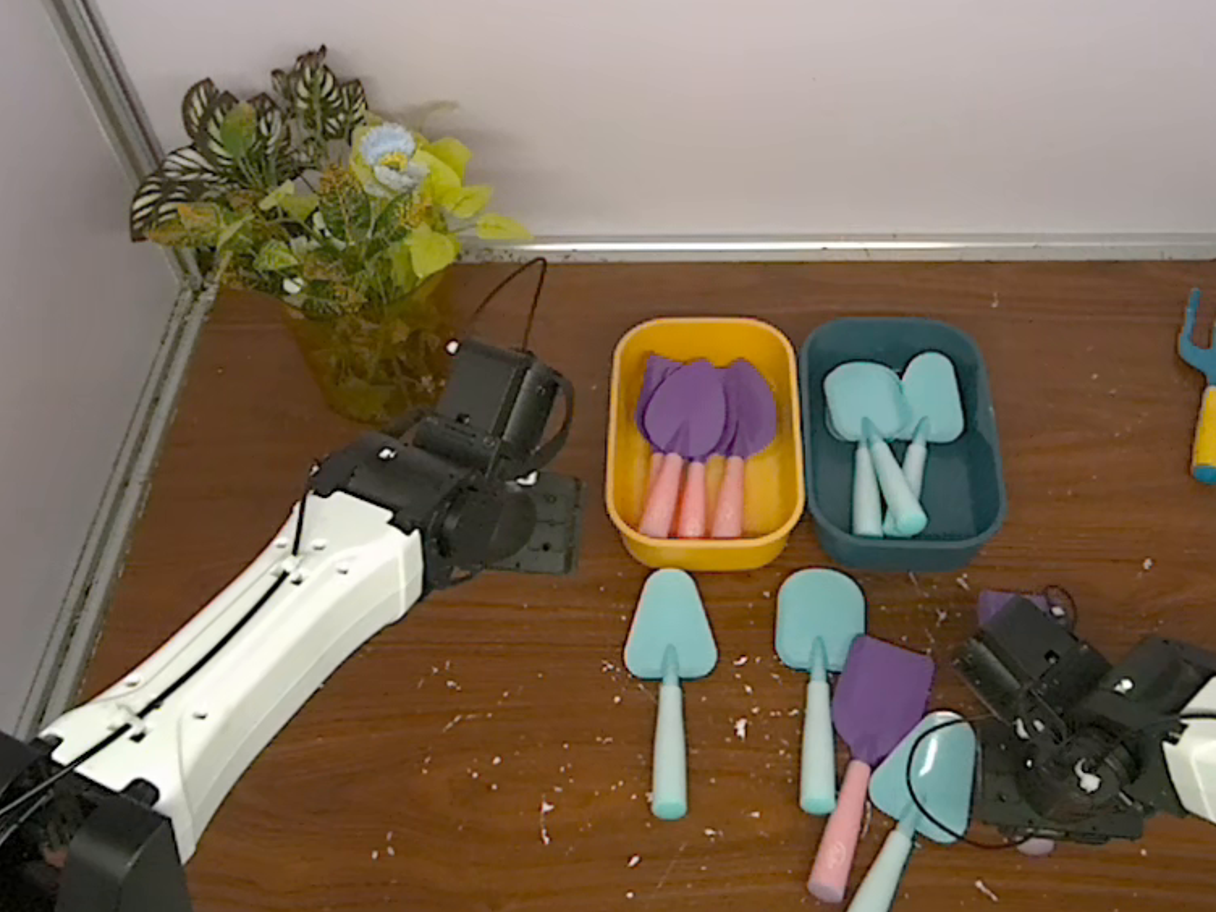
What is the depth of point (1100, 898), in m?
0.83
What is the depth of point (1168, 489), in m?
1.04
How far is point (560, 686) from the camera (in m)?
0.93
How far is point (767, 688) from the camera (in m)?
0.93
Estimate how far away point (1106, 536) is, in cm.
101.9
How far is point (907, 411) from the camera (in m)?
1.09
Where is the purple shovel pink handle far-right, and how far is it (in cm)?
(744, 400), 109.0 cm
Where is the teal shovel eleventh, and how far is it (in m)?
(930, 382), 1.089 m
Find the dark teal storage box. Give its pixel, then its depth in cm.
(967, 494), 102.7 cm
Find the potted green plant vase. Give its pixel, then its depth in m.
(359, 227), 0.990 m
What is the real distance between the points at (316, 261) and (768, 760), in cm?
52.9
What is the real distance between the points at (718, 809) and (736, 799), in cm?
1.5
